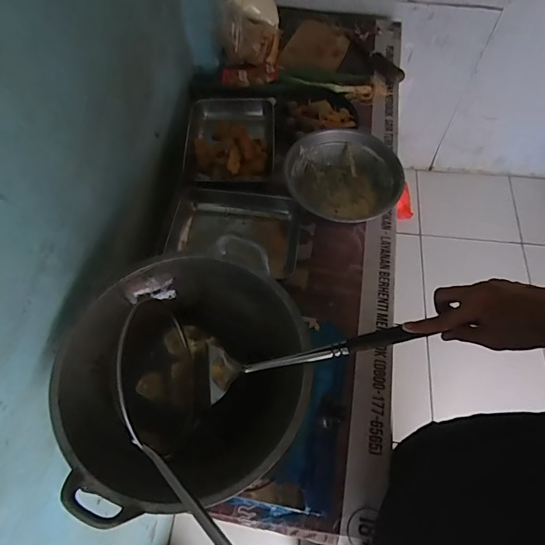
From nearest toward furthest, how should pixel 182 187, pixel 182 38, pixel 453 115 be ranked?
pixel 182 187 < pixel 182 38 < pixel 453 115

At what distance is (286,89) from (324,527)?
0.942 meters

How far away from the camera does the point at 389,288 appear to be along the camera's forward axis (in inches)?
31.74

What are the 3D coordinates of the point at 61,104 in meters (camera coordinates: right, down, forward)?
(-0.300, -0.239, 0.583)

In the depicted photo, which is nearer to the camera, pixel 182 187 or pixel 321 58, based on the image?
pixel 182 187

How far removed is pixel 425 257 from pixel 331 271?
3.080 feet

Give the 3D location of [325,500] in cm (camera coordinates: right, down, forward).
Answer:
(7.8, 33.5, 60.3)

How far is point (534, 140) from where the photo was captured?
5.297 feet

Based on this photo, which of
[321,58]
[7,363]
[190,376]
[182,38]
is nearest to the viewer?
[7,363]

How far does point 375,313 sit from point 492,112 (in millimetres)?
1202

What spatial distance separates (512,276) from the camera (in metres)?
1.597

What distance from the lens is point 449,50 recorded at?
1.357m

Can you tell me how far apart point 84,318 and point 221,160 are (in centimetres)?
48.7

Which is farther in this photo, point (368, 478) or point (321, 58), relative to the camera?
point (321, 58)

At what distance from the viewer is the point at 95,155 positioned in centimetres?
67.8

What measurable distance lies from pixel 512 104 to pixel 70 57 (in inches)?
59.00

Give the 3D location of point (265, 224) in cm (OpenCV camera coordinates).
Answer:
(-1.5, -10.2, 88.1)

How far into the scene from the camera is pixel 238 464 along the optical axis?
0.552 metres

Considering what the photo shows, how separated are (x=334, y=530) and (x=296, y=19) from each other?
4.458ft

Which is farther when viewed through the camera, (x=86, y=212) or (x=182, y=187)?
(x=182, y=187)

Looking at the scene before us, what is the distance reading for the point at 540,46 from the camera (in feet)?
4.314

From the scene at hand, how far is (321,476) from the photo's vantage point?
0.600 m

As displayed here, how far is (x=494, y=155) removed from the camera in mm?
1697
